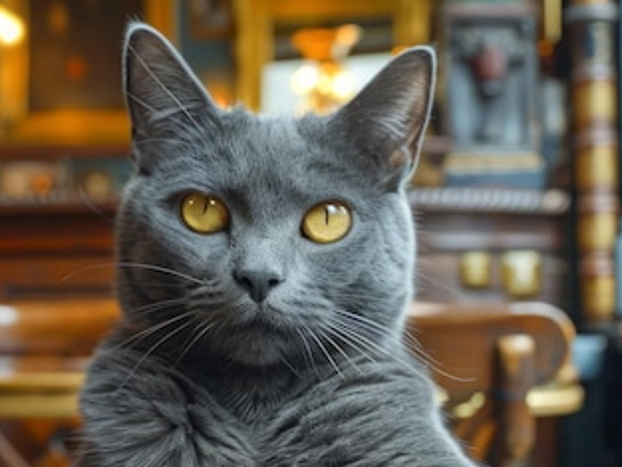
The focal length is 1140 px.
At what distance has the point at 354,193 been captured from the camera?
0.92 m

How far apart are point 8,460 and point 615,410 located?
4.87 ft

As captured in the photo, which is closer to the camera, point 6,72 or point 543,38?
point 543,38

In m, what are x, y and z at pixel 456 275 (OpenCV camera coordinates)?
(0.40, 0.12, 3.15)

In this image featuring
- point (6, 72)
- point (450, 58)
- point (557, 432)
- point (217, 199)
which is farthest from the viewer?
point (6, 72)

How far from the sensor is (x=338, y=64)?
689 centimetres

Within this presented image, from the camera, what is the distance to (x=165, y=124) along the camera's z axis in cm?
96

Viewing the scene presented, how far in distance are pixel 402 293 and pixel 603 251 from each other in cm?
218

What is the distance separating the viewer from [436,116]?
23.4 ft

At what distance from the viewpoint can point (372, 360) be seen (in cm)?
91

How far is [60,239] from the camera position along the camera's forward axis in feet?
10.7

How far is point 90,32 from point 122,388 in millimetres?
7610

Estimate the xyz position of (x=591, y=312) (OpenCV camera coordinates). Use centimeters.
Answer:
(73, 21, 303)

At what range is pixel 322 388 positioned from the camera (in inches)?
34.4

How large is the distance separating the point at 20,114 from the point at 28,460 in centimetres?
554

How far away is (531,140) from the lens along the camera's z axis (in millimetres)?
3393

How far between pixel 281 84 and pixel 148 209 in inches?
284

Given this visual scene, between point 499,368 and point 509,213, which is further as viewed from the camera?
point 509,213

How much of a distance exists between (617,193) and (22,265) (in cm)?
168

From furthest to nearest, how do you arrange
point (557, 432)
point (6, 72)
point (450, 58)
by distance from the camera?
1. point (6, 72)
2. point (450, 58)
3. point (557, 432)

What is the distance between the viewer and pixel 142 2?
825 centimetres

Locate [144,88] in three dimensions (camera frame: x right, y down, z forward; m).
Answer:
(-0.14, -0.12, 0.95)
